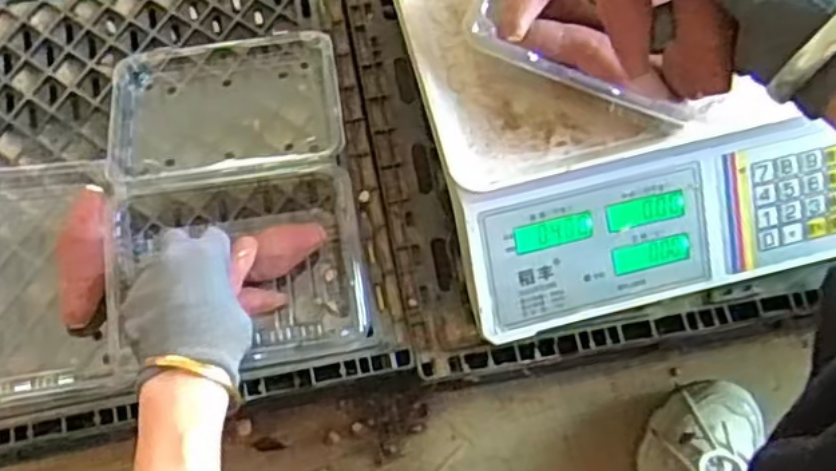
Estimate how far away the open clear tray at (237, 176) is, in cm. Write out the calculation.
Endpoints: (247, 39), (249, 369)
Actual size ~ 24.6 cm
Apparent size = sqrt((249 - 247)**2 + (369 - 39)**2) = 330 px
Focal length ~ 810 px
Distance from the camera = focal length * actual size / apparent size = 810 * 24.6 / 330 = 60.4 cm
